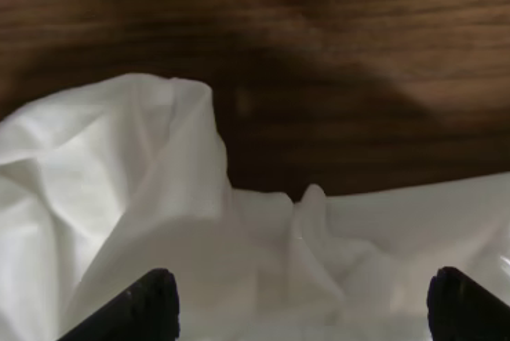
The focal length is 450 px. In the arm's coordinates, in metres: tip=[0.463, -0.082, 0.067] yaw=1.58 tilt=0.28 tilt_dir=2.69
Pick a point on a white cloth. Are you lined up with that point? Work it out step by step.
White cloth: pixel (88, 199)
Where the gripper would land: (277, 186)
Error right in the picture ≈ -0.063 m
Error up in the picture ≈ 0.002 m
Picture right, in the arm's axes = (cos(yaw), sin(yaw)) = (cos(1.58), sin(1.58)) = (-0.009, 1.000)
Picture up, in the arm's axes = (-sin(yaw), cos(yaw)) = (-1.000, -0.009)
Move = error right × picture right + error up × picture up = -0.063 × (-0.009, 1.000) + 0.002 × (-1.000, -0.009) = (-0.001, -0.063) m
Target = tip + move = (0.463, -0.082) + (-0.001, -0.063) = (0.462, -0.145) m
Distance to move = √((-0.001)² + (-0.063)²) = 0.063 m
Lined up (within 0.02 m)? 0.063 ≥ 0.02, so no
